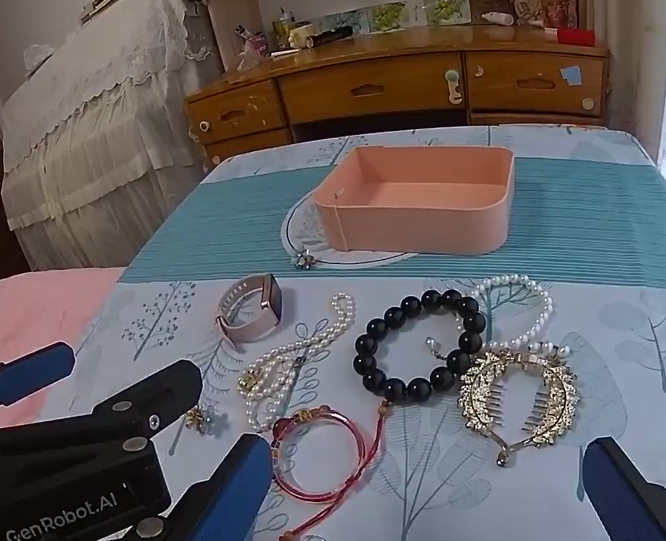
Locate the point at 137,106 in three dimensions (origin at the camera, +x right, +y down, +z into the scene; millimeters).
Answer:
(-671, -553, 1181)

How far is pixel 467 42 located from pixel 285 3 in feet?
2.952

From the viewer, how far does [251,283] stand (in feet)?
1.223

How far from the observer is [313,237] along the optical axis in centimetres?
42.3

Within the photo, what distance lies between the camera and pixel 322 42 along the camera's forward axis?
1313 millimetres

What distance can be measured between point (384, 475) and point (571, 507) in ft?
0.350

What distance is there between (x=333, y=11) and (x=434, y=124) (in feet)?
2.514

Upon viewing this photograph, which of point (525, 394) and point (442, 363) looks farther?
point (442, 363)

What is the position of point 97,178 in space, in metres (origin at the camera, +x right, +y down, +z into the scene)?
(-0.922, -0.379, 1.370)

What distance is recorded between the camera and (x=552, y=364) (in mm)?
220

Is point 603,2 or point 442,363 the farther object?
point 603,2

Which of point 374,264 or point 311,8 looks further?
point 311,8

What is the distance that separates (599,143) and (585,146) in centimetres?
3.1

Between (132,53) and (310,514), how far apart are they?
5.006ft

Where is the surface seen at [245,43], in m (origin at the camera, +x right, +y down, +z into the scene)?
(-0.370, -0.852, 1.353)

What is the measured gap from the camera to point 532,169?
42.8 centimetres

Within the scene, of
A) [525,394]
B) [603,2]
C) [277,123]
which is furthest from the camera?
[277,123]

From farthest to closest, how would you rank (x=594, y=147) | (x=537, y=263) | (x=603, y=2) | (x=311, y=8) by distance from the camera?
1. (x=311, y=8)
2. (x=603, y=2)
3. (x=594, y=147)
4. (x=537, y=263)

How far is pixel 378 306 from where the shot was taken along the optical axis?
317 mm

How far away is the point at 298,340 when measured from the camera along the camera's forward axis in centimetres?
31.5

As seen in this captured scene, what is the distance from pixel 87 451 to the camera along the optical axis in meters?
0.091

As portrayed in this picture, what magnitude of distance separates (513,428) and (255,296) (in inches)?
9.86

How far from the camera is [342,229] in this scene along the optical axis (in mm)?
372
